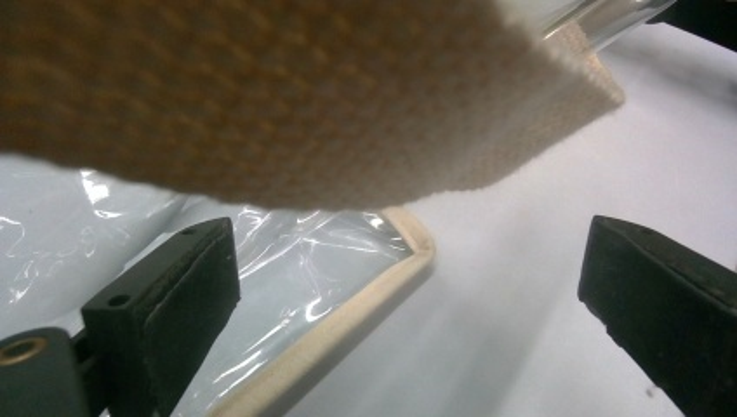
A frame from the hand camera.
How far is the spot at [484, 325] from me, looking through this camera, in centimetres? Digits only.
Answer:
15.6
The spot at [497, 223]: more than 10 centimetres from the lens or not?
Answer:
Yes.
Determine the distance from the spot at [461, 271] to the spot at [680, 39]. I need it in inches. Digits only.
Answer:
19.0
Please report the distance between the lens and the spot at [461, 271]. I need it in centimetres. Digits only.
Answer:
17.2
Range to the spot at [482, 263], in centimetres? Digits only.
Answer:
17.7
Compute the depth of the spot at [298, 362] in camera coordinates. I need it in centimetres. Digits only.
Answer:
12.3
